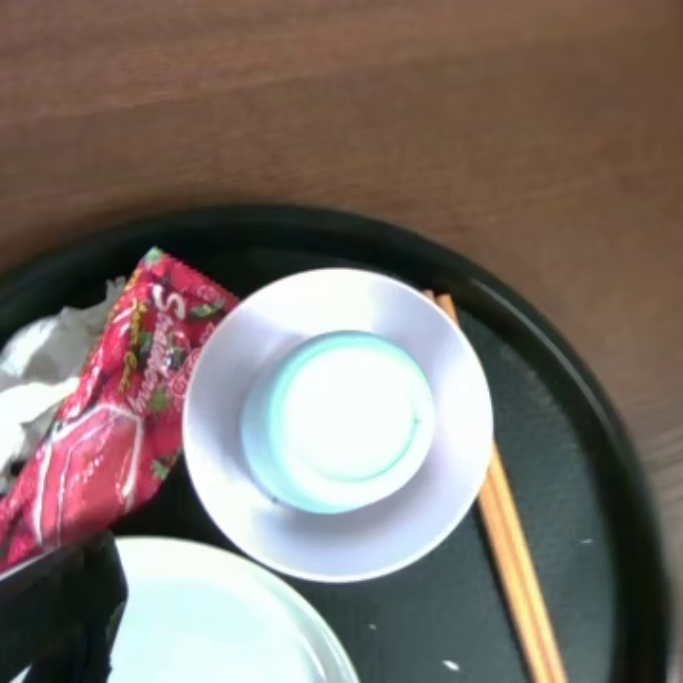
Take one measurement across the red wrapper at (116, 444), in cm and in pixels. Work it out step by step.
Actual size ≈ 4.9 cm
Endpoints: (60, 410), (166, 475)
Size in pixels = √((166 − 60)² + (475 − 410)²) = 124 px
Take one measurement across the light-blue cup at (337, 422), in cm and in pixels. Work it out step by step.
Actual size ≈ 5.8 cm
Endpoints: (337, 332), (337, 511)
Size in pixels = 511 − 332 = 179 px
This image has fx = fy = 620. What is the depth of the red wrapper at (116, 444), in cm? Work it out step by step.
Distance = focal length × actual size ÷ size in pixels = 620 × 4.9 ÷ 124 = 24.5 cm
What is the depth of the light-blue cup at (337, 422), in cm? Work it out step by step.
Distance = focal length × actual size ÷ size in pixels = 620 × 5.8 ÷ 179 = 20.1 cm
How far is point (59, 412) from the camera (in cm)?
22.6
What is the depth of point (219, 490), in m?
0.227
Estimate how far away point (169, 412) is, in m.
0.257
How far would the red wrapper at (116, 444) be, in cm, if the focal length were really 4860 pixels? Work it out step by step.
Distance = focal length × actual size ÷ size in pixels = 4860 × 4.9 ÷ 124 = 192.0 cm
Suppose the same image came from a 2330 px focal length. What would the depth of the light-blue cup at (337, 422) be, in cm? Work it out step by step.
Distance = focal length × actual size ÷ size in pixels = 2330 × 5.8 ÷ 179 = 75.5 cm
